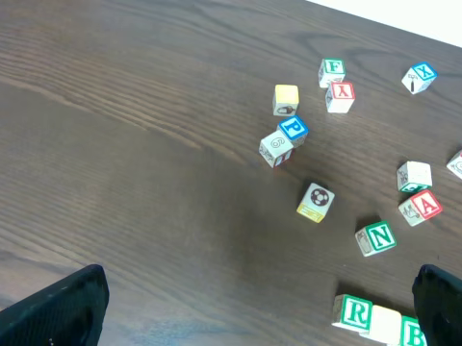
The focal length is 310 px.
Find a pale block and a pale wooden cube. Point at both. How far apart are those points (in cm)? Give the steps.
Pale block: pixel (276, 147), depth ~ 38.0 cm
Pale wooden cube: pixel (319, 197), depth ~ 35.6 cm
Gap in the image plane ~ 7.5 cm
Depth gap = 38.0 - 35.6 = 2.4 cm
Straight-line distance = sqrt(gap in the image plane**2 + depth gap**2) = sqrt(7.5**2 + 2.4**2) = 7.9 cm
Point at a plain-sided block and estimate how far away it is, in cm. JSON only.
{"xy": [413, 172], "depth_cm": 38.3}
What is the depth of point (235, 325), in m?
0.320
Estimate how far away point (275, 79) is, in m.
0.467
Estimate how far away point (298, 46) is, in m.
0.501
